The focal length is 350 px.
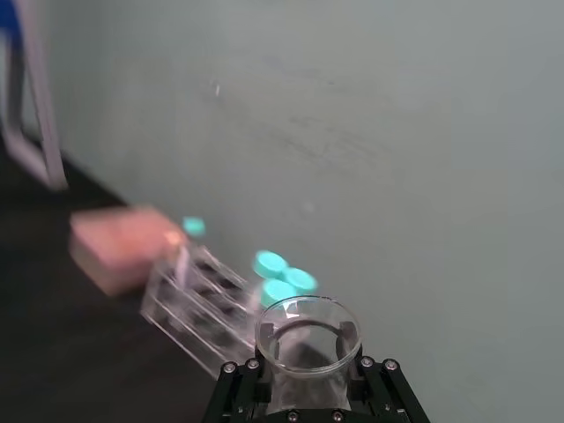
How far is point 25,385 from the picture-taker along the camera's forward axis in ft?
0.948

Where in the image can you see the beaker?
[307, 334]

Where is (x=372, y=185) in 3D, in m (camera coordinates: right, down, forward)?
(0.172, -0.051, 0.660)

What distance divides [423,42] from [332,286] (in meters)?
0.490

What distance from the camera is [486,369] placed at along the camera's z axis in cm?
61.2

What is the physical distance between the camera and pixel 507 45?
0.515m

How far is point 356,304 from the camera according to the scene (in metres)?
0.720

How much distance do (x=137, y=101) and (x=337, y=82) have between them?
23.28 inches

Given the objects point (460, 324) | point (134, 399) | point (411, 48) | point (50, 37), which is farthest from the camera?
point (50, 37)

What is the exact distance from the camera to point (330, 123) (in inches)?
26.82

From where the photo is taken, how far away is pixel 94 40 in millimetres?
1010

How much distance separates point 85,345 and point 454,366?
0.616 meters

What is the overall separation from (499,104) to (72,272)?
648 mm

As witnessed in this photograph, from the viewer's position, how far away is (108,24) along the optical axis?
96.6 centimetres

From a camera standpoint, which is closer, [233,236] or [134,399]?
[134,399]

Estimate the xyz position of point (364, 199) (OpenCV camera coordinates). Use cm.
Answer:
(16.0, -2.4, 67.3)

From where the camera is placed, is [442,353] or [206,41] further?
[206,41]

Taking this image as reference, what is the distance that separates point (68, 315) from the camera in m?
0.362
